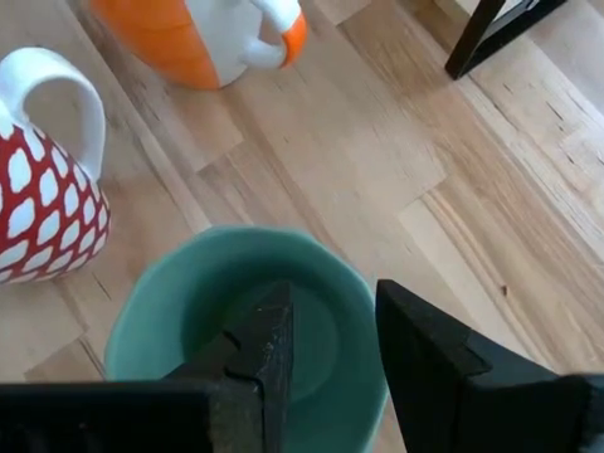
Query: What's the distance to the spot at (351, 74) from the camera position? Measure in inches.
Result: 9.8 in
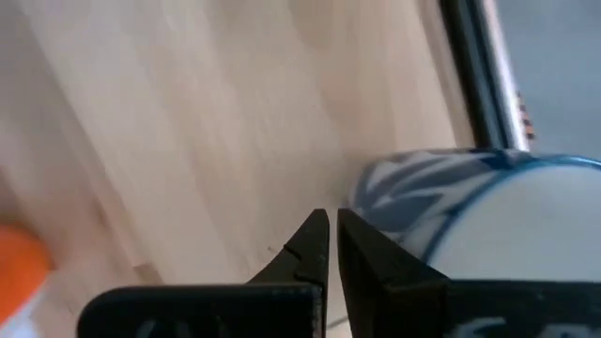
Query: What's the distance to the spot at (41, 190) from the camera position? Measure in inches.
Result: 7.8 in
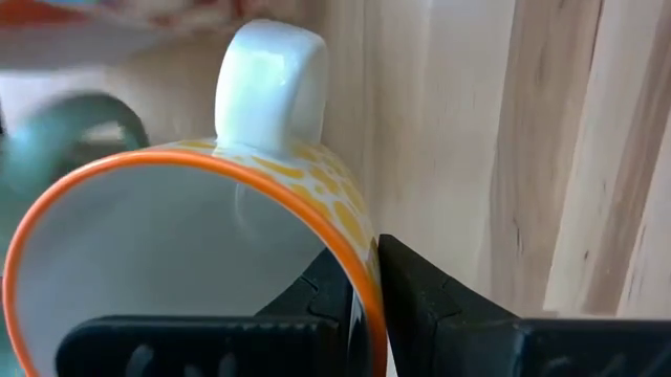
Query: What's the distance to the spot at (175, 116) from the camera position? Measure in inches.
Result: 8.6 in
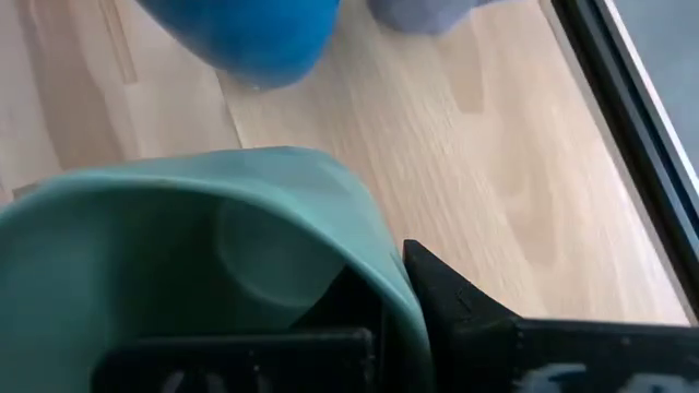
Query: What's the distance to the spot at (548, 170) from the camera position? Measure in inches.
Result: 7.9 in
